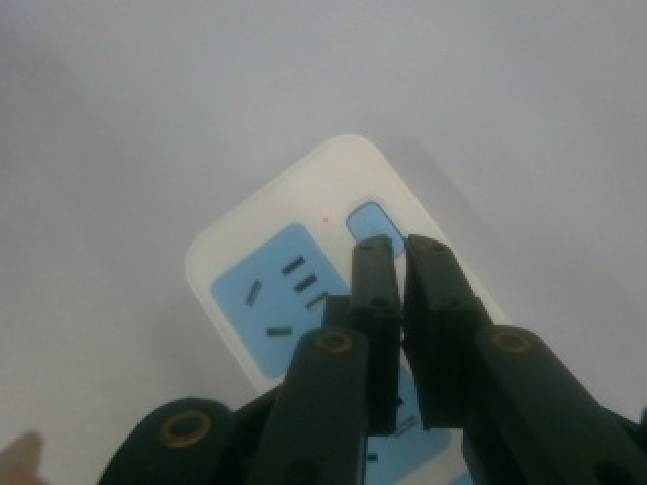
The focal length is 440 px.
**Question:** Where in the image can you see the strip?
**Answer:** (275, 273)

